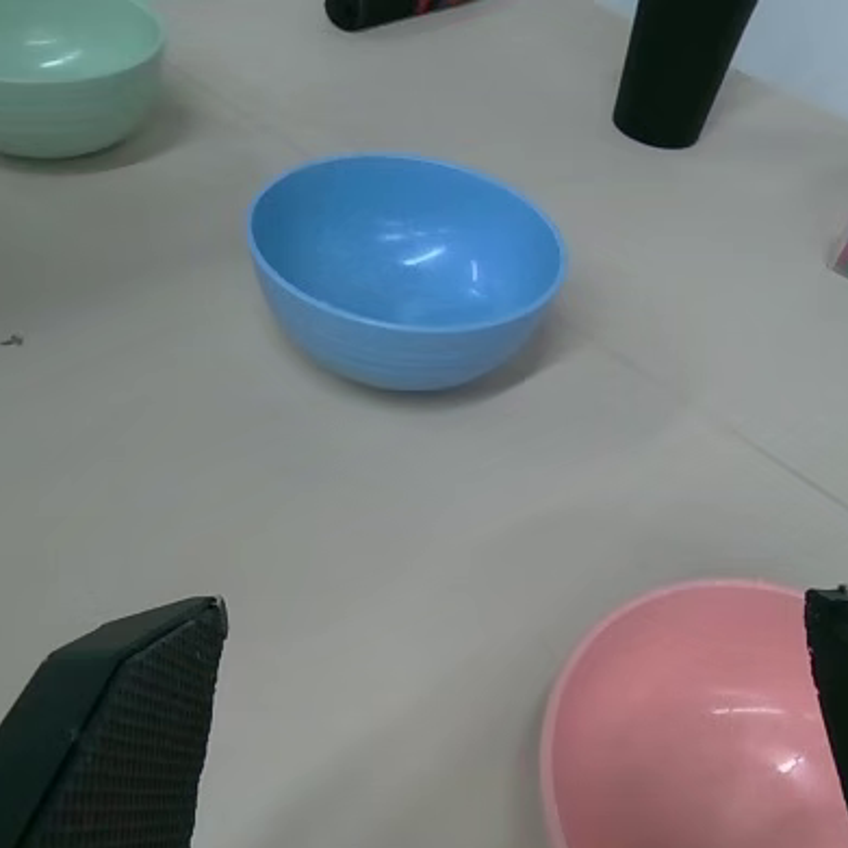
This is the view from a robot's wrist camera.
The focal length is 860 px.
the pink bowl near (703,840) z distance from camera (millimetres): 254
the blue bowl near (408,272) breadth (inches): 5.0
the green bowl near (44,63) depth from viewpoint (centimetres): 48.5
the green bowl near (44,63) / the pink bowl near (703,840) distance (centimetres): 52.4
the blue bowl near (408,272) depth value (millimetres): 408
